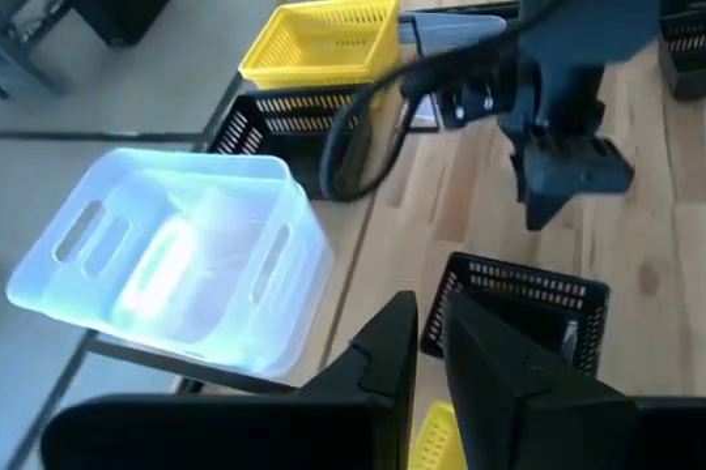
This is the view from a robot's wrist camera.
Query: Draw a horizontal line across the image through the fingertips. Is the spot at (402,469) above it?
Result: no
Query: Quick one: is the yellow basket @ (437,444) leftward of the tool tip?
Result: no
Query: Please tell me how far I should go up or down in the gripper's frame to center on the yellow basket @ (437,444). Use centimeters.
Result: down by 23.7 centimeters
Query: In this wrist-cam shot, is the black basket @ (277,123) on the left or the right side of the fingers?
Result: left
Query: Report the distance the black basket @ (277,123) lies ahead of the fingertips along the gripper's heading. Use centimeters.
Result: approx. 38.0 centimeters
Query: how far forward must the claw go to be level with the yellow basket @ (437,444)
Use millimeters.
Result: approx. 186 millimeters
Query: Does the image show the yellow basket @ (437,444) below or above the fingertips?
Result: below
